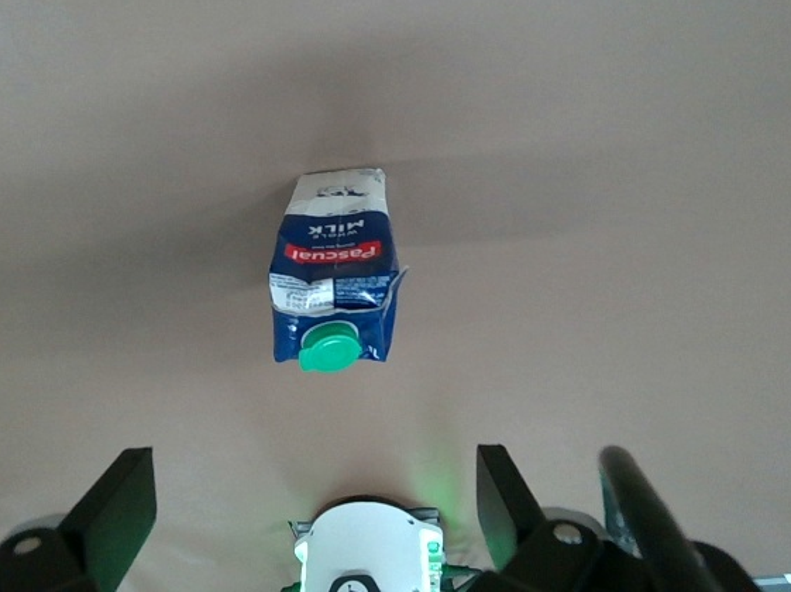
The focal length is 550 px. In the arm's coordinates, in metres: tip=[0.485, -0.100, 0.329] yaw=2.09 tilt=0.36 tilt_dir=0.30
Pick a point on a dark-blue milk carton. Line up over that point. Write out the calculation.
Dark-blue milk carton: pixel (334, 268)
Going straight down, the gripper lands at: (365, 149)
Offset right in the image ≈ -0.009 m
Offset up in the image ≈ -0.016 m
Image right, in the arm's axes = (cos(yaw), sin(yaw)) = (cos(2.09), sin(2.09)) = (-0.496, 0.868)
Image up, in the arm's axes = (-sin(yaw), cos(yaw)) = (-0.868, -0.496)
Move = offset right * image right + offset up * image up = -0.009 * (-0.496, 0.868) + (-0.016) * (-0.868, -0.496) = (0.018, 0.000) m
Target = tip + move = (0.485, -0.100) + (0.018, 0.000) = (0.503, -0.100) m
Length of the move = sqrt(0.018^2 + 0.000^2) = 0.018 m
Lined up already (within 0.02 m)? 0.018 < 0.02, so yes
